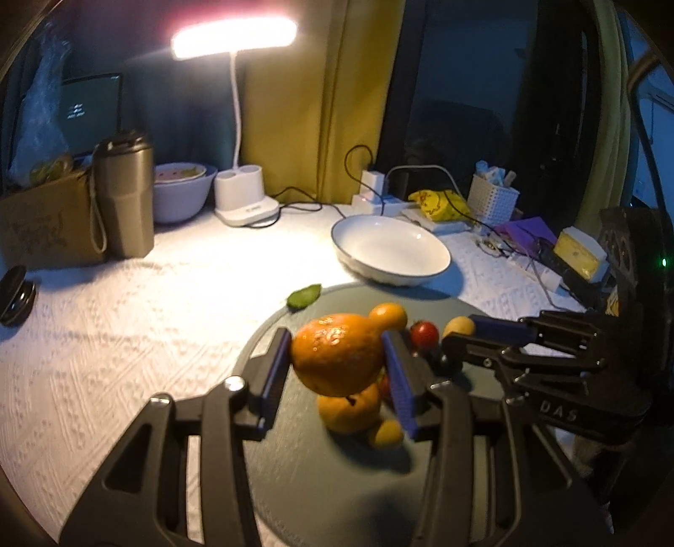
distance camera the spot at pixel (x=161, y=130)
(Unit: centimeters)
Approx. 35.9 cm
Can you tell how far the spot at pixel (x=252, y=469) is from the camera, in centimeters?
Approx. 12.5 cm
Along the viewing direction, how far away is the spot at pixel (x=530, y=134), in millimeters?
Approx. 708 mm
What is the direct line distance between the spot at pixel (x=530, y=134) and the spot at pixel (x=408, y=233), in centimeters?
Approx. 88.5 cm
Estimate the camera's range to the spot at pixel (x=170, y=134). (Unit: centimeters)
Approx. 37.5 cm
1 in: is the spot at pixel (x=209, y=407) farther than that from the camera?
Yes
